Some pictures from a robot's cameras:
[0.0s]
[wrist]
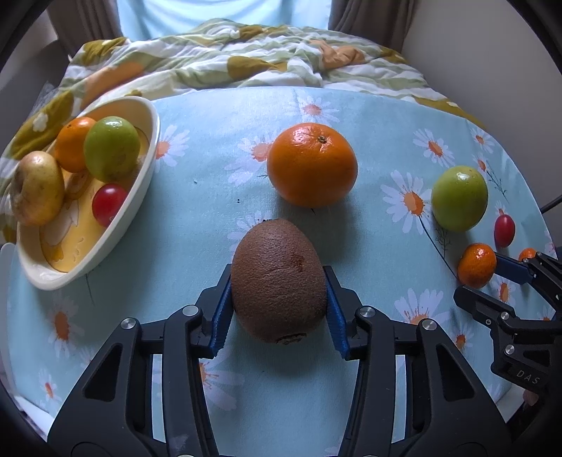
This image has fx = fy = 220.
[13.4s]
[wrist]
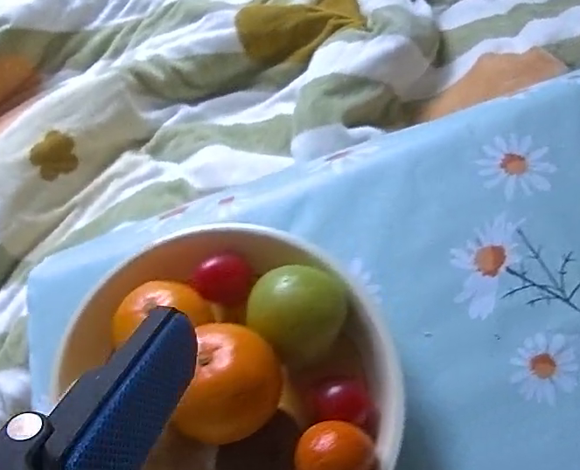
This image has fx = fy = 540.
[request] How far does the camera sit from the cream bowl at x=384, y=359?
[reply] 10.2 inches
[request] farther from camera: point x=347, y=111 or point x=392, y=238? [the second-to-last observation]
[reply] point x=347, y=111
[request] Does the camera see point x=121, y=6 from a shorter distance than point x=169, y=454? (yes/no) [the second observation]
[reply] no
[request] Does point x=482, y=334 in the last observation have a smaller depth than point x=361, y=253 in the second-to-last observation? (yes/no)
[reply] no
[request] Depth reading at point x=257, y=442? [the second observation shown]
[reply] 9.6 inches
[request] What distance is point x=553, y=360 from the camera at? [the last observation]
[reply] 10.5 inches
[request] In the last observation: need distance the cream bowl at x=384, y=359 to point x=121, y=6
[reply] 30.2 inches
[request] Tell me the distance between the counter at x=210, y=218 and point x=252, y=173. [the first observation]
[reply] 1.8 inches
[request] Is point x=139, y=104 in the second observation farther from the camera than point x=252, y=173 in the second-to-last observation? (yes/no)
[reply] yes
